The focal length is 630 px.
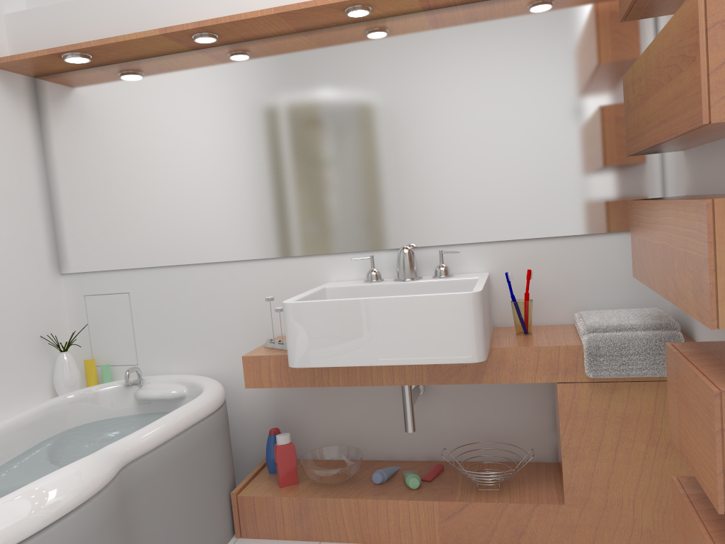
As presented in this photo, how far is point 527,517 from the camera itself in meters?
2.12

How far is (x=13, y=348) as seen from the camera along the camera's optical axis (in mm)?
2596

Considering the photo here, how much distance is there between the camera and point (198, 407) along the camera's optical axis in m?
2.26

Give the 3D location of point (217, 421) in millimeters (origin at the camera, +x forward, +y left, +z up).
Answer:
(2356, 543, -559)

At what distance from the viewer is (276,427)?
271cm

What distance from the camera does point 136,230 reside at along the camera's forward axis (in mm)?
2766

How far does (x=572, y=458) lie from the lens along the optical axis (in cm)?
207

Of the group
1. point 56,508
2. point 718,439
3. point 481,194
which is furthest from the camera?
point 481,194

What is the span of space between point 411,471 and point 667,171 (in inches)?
56.5

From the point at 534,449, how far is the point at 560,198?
3.20 ft

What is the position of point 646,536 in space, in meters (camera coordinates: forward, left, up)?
(2.04, -0.92, -0.86)

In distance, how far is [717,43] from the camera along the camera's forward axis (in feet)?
3.69

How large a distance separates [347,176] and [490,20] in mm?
783

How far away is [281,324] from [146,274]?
666 mm

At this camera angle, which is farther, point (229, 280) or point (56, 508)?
point (229, 280)

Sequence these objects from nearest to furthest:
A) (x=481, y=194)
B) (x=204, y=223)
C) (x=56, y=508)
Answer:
1. (x=56, y=508)
2. (x=481, y=194)
3. (x=204, y=223)

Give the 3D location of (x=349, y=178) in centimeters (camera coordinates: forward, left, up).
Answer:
(251, 5, 37)

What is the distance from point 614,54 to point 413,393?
143 cm

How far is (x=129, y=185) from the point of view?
275cm

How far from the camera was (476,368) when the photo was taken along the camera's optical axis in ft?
6.93

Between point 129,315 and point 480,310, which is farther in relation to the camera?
point 129,315

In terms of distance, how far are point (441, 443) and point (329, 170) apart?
46.8 inches

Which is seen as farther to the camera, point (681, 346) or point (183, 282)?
point (183, 282)
